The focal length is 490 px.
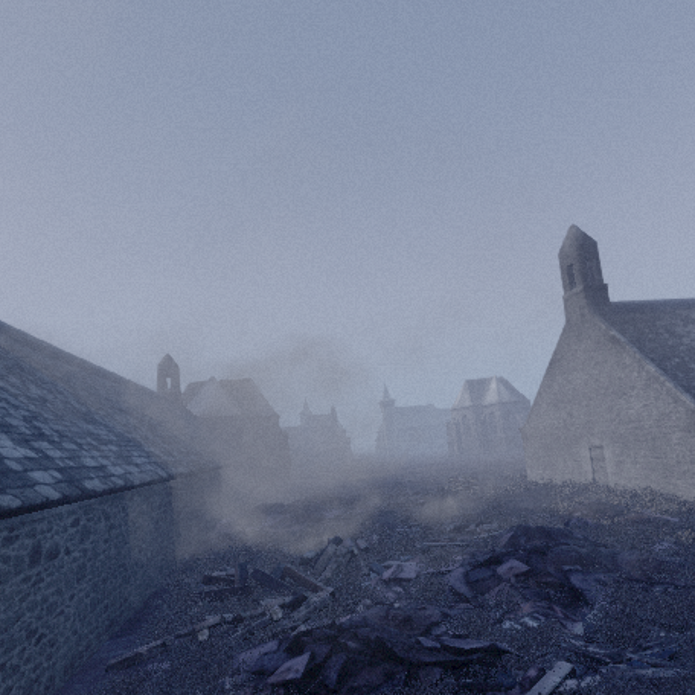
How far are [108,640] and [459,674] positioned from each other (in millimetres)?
7090

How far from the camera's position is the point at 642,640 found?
6.05 metres

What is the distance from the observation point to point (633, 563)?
28.6 ft

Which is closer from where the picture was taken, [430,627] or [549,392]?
[430,627]

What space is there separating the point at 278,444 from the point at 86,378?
3463 cm

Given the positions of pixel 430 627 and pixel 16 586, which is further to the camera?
pixel 430 627

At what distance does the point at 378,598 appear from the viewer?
28.8 ft

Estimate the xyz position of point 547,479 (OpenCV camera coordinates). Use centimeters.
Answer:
(1073, 711, 2472)

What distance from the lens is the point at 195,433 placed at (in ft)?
105

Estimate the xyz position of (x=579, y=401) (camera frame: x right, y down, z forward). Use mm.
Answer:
(11753, 2809, 23478)

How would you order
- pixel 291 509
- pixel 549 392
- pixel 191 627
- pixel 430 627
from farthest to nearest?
1. pixel 549 392
2. pixel 291 509
3. pixel 191 627
4. pixel 430 627

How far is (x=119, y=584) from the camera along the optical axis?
10.3m

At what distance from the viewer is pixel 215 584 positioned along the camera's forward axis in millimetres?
10772

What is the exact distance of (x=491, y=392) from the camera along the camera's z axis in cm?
7571

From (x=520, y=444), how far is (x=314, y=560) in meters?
66.6

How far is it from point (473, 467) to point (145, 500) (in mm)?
39263

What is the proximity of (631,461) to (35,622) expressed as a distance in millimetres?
20950

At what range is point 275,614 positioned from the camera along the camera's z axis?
823cm

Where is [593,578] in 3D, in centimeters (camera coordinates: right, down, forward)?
(436, 411, 802)

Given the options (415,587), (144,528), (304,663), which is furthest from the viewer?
(144,528)

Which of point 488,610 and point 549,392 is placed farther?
point 549,392

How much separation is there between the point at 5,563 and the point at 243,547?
30.4ft

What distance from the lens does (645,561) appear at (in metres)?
8.64
